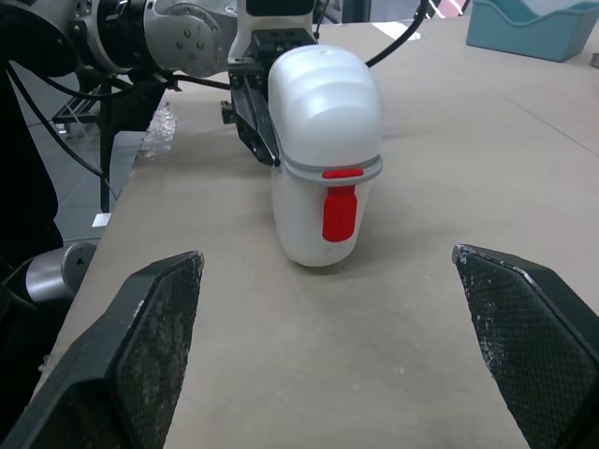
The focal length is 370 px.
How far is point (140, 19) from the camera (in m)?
0.278
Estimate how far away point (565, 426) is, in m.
0.061
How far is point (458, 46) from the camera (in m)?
0.580
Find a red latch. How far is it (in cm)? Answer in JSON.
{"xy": [342, 211], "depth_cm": 15.9}
